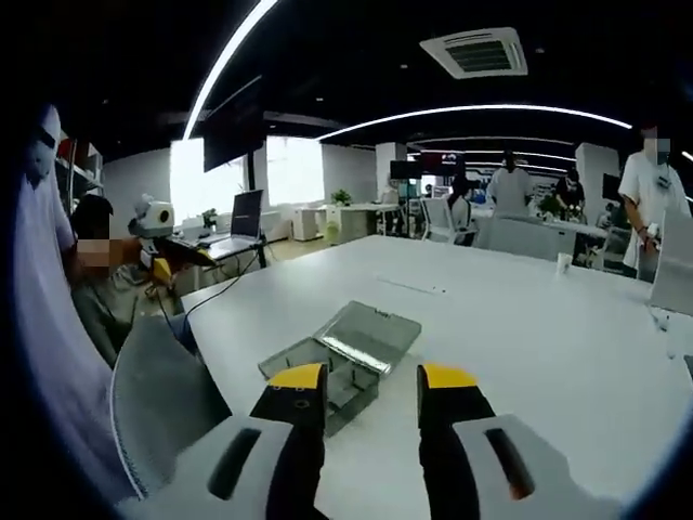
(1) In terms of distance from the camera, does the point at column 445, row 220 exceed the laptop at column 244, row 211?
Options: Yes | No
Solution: Yes
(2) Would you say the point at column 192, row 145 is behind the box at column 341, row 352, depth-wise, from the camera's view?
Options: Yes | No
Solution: Yes
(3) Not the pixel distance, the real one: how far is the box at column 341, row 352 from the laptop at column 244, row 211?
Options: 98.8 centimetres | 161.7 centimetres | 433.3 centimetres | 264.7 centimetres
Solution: 98.8 centimetres
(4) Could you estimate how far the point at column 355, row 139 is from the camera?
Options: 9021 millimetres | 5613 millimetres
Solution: 5613 millimetres
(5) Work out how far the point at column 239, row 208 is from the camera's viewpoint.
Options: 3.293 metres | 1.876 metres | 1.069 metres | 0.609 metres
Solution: 1.069 metres
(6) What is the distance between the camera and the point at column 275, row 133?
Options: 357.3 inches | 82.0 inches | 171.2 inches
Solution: 171.2 inches
